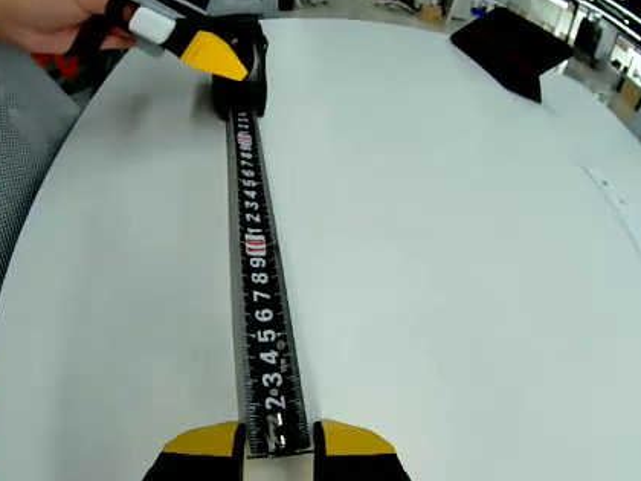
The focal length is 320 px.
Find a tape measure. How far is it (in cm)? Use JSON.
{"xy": [272, 406], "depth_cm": 11.8}
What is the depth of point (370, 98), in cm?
28.1
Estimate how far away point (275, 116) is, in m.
0.257
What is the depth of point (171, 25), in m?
0.183
